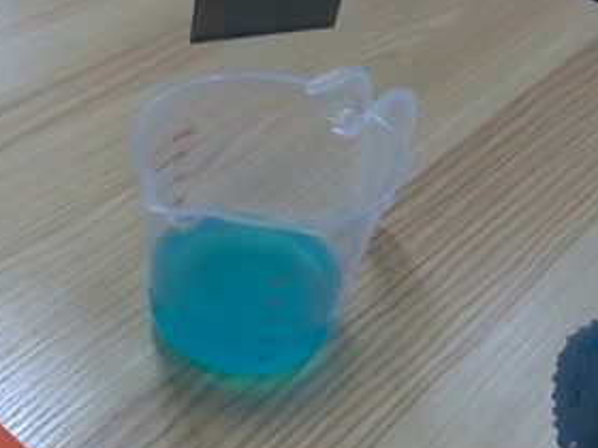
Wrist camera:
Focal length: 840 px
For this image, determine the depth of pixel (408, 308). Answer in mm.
367 mm
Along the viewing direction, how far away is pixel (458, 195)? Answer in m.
0.436 m
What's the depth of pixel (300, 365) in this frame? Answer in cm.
32.8 cm
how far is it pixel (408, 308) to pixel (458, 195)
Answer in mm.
90 mm
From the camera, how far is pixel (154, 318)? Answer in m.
0.338 m
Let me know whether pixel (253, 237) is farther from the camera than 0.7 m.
No
